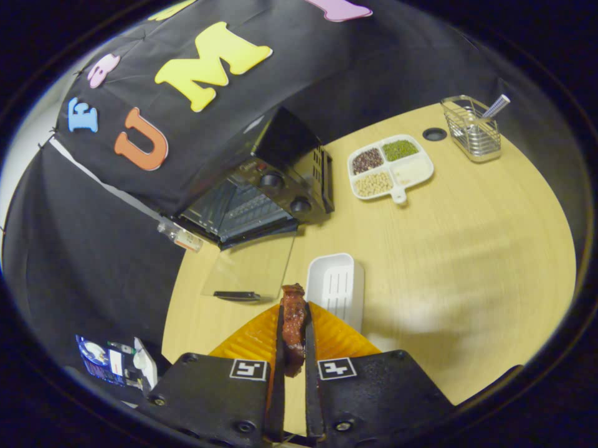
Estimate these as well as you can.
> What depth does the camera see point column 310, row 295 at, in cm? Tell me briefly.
From the viewpoint of this photo, point column 310, row 295 is 25.5 cm away.
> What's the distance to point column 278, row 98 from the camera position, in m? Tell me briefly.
Point column 278, row 98 has a depth from the camera of 0.477 m.
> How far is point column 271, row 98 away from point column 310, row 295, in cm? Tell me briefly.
Point column 271, row 98 and point column 310, row 295 are 58.9 cm apart.
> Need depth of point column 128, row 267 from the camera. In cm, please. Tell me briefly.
In this image, the depth of point column 128, row 267 is roughly 63.8 cm.
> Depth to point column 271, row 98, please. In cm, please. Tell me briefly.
The depth of point column 271, row 98 is 47.5 cm.
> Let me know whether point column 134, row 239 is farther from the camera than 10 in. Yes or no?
yes
